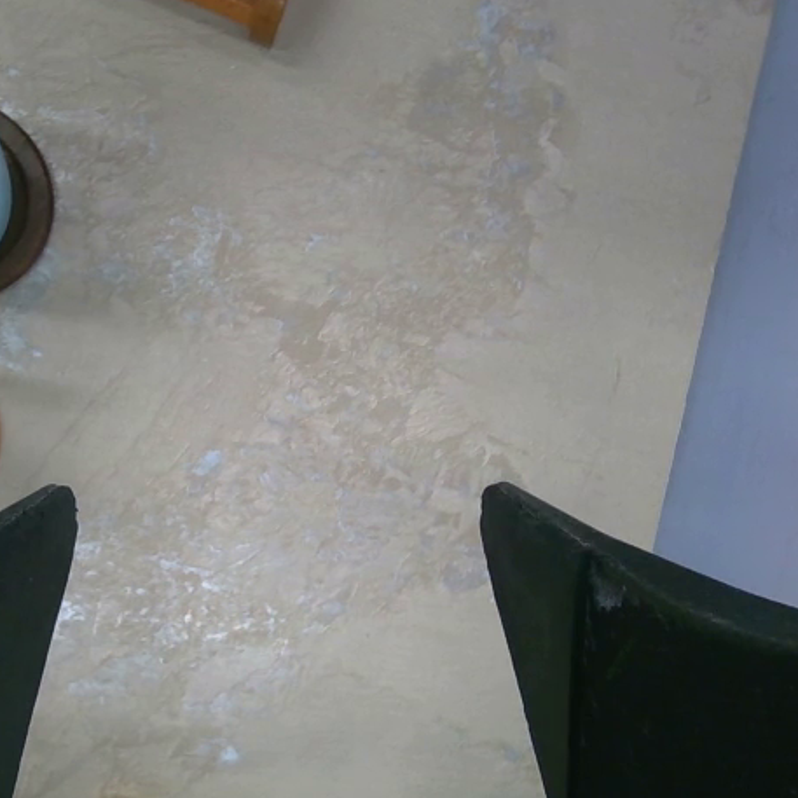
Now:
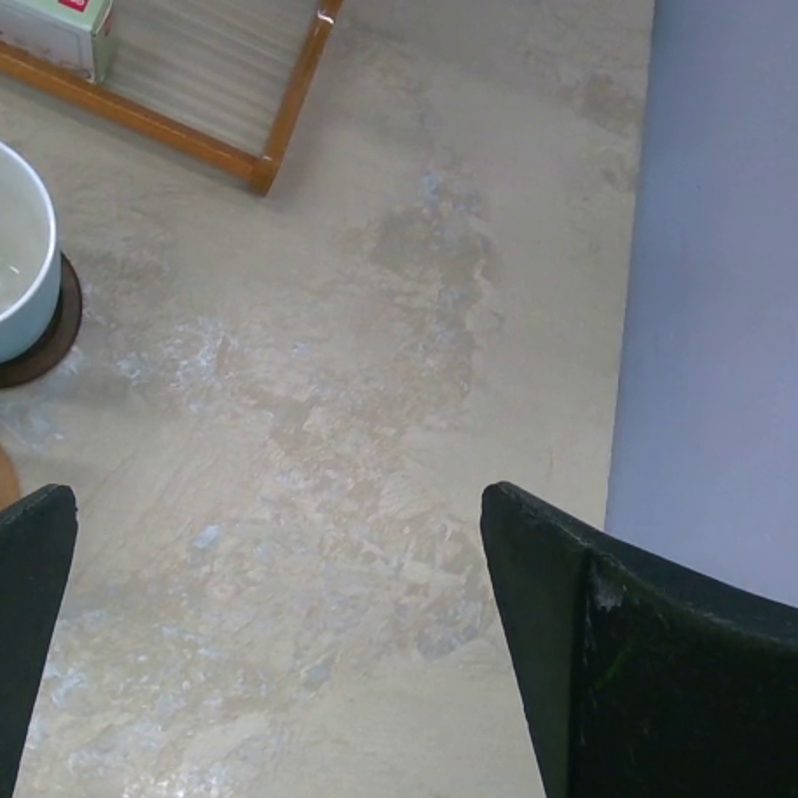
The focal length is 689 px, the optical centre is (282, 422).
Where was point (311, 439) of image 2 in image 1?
[328, 350]
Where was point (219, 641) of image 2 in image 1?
[222, 574]
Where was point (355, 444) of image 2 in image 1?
[380, 356]
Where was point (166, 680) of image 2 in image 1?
[167, 613]
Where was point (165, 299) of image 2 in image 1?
[152, 186]
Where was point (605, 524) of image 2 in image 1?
[676, 445]
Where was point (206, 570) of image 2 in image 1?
[208, 499]
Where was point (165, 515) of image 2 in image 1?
[159, 441]
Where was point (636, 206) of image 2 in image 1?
[771, 33]
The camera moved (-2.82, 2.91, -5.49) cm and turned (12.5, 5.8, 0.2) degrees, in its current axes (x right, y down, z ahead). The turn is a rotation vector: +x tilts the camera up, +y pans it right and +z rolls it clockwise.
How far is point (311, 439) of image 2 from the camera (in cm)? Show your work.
In image 1: (328, 350)
Lens distortion: small
Without the rotation = (328, 350) rotated by (-12.5, -5.8, -0.2) degrees = (258, 501)
Shift in y = 501 − 439 = 62 px
Pixels from centre = 501 − 422 = 79 px
Depth = (focal length × move down − pixels from centre × move ahead) ÷ shift = (689 × 2.91 − 79 × (-5.49)) ÷ 62 = (2004.99 − (-433.71)) ÷ 62 = 2438.7 ÷ 62 = 39.3 cm
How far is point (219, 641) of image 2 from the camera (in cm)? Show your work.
In image 1: (222, 574)
Lens distortion: small
Without the rotation = (222, 574) rotated by (-12.5, -5.8, -0.2) degrees = (144, 747)
Shift in y = 747 − 641 = 106 px
Pixels from centre = 747 − 422 = 325 px
Depth = (focal length × move down − pixels from centre × move ahead) ÷ shift = (689 × 2.91 − 325 × (-5.49)) ÷ 106 = (2004.99 − (-1784.25)) ÷ 106 = 3789.24 ÷ 106 = 35.7 cm
